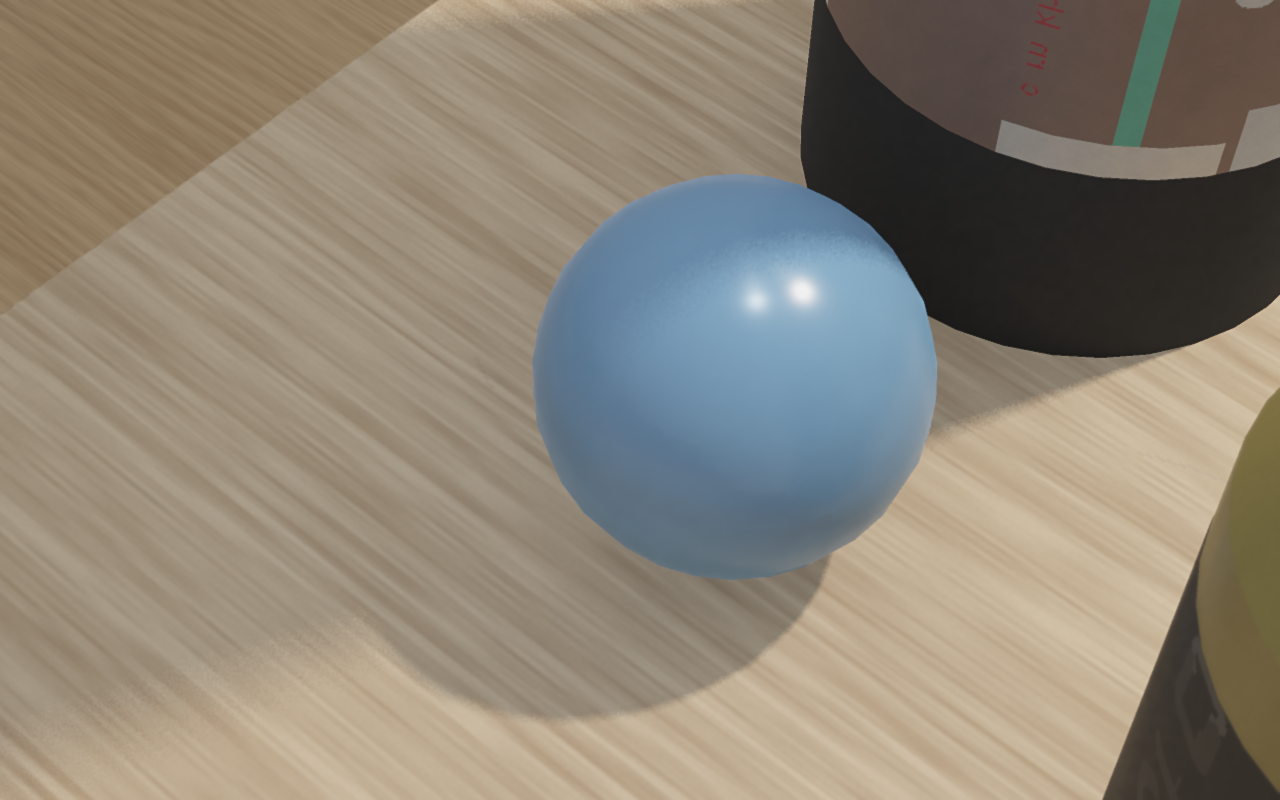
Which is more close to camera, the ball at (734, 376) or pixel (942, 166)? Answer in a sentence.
It's the ball at (734, 376).

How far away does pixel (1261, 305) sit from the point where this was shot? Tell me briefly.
About 13.6in from the camera.

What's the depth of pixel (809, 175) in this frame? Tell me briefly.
Looks like 14.1in.

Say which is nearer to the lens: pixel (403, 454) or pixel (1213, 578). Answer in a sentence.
It's pixel (1213, 578).

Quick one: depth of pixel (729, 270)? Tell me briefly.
Around 10.9in.

